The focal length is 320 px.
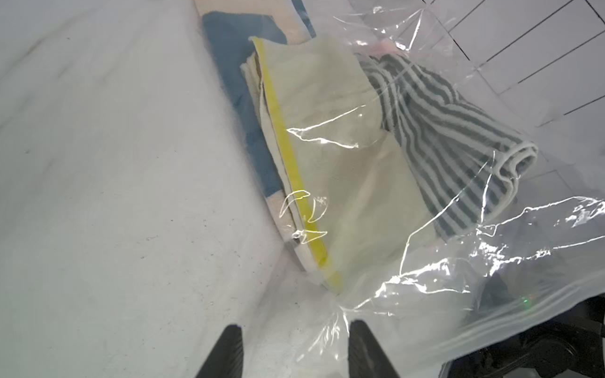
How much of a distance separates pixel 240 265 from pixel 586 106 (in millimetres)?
586

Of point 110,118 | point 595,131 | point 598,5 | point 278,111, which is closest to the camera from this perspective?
point 110,118

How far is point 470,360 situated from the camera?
448 millimetres

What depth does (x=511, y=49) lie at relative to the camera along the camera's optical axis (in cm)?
54.3

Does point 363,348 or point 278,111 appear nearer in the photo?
point 363,348

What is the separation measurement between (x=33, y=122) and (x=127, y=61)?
117 millimetres

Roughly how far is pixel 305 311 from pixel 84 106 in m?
0.31

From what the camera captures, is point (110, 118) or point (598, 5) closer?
point (110, 118)

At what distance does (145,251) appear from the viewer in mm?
301

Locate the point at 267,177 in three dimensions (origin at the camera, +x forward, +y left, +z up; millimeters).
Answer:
(382, 43, 14)

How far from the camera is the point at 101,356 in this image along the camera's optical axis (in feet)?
0.86

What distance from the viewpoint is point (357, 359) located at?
0.09m

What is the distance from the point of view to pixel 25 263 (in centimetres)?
25.0

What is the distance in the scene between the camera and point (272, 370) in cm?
33.3

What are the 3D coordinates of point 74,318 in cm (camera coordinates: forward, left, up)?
(25.9, 18.9, -9.9)

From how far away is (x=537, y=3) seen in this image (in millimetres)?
492

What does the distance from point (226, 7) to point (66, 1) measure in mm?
206

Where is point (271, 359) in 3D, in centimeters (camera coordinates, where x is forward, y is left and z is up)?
(33.6, 3.3, -15.9)

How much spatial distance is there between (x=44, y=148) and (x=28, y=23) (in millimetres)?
138

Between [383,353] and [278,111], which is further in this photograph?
[278,111]

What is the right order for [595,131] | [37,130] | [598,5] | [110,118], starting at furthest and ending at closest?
[595,131] > [598,5] > [110,118] > [37,130]

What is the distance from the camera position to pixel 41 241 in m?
0.26
